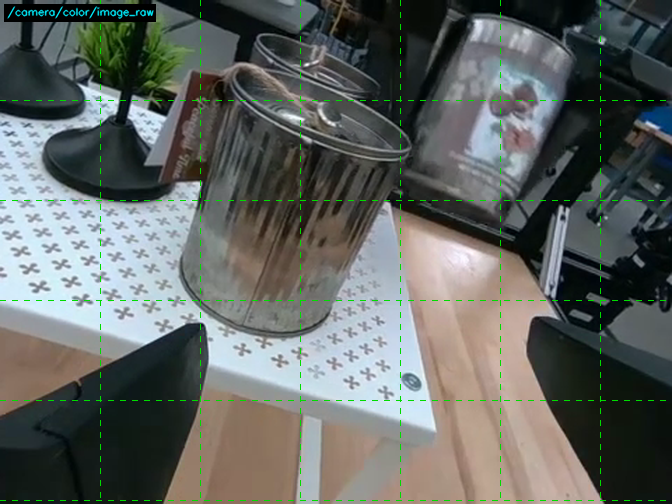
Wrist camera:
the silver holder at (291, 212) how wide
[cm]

Approx. 6.7 cm.

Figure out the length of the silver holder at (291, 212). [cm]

Approx. 11.1 cm.

